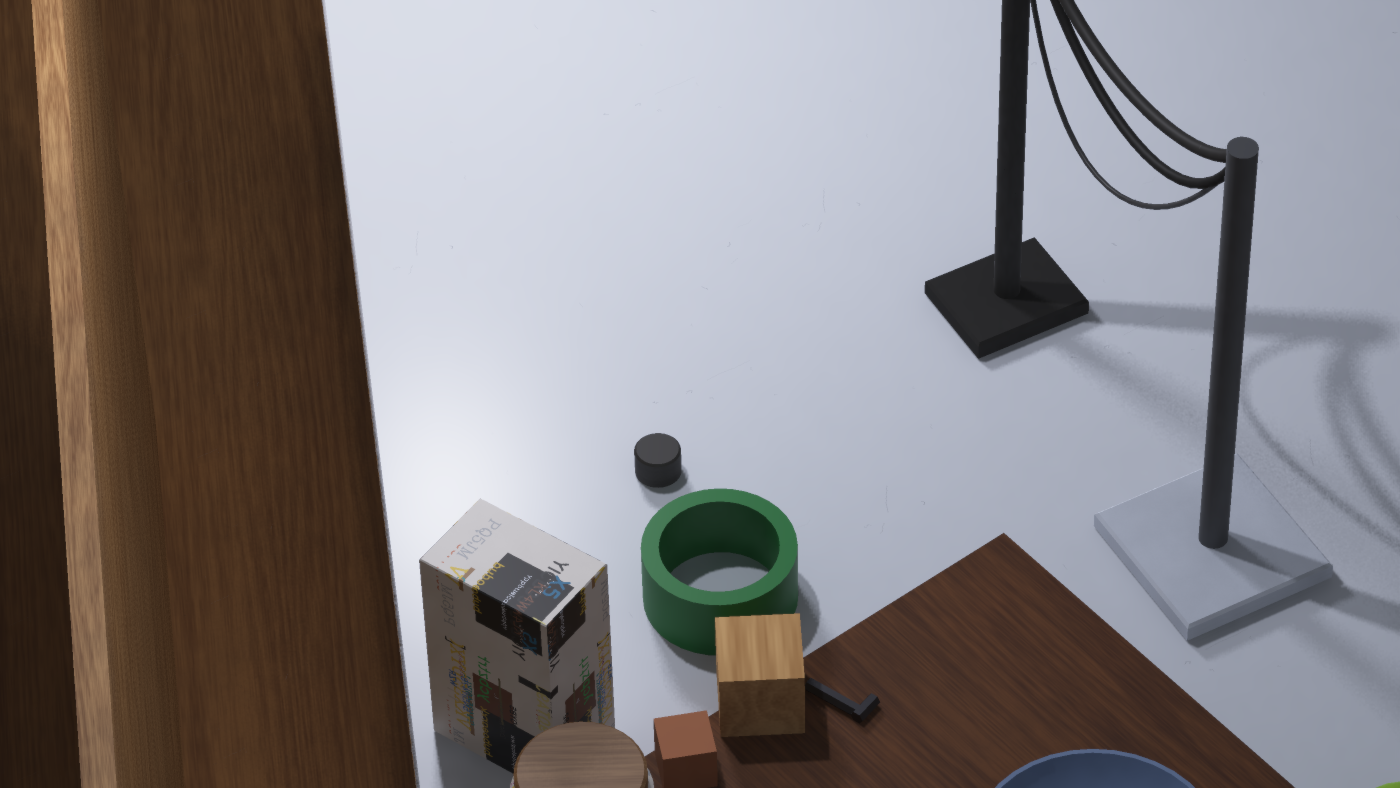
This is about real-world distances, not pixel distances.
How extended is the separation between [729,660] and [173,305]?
1.541m

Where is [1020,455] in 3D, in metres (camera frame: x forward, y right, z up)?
(3.413, 0.208, -0.040)

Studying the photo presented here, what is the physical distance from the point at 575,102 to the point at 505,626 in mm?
620

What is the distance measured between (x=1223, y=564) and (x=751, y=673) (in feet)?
1.060

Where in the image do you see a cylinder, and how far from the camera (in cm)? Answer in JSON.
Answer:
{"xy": [657, 460], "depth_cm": 338.6}

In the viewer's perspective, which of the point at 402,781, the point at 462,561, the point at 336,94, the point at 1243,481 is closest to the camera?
the point at 462,561

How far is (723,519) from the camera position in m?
3.338

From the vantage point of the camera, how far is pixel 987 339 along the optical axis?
11.371ft

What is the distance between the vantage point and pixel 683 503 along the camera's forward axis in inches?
130.91

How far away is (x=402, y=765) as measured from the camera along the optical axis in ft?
14.108

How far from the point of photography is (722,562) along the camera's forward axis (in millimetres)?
3354

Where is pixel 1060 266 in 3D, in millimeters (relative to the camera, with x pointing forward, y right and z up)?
(3532, 242, 86)

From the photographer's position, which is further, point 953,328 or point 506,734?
point 953,328

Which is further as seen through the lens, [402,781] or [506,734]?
[402,781]

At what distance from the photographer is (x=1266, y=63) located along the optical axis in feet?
12.027

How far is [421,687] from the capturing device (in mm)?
3287

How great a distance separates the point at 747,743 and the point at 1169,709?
0.862 ft

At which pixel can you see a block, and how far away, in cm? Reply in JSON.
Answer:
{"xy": [760, 675], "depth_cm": 321.9}

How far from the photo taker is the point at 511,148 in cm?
362.2
